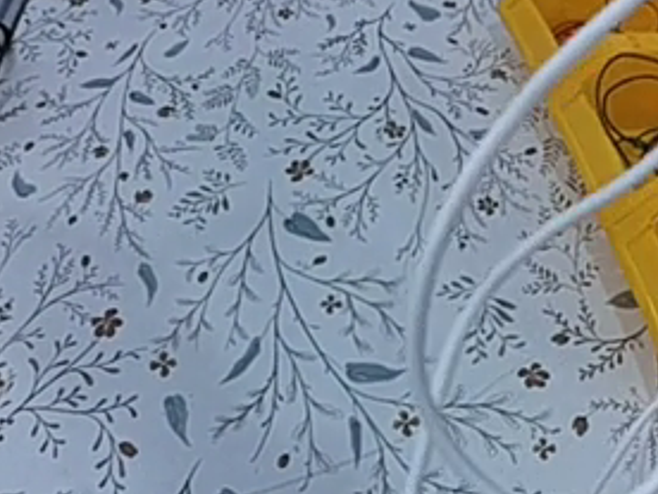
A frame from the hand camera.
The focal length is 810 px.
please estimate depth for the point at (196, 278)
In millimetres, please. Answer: 489
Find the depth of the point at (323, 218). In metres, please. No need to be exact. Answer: 0.52
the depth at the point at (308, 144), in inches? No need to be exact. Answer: 22
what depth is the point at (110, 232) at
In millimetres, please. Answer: 511
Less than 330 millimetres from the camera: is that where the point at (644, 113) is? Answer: no
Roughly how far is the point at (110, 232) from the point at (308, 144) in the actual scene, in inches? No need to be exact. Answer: 6
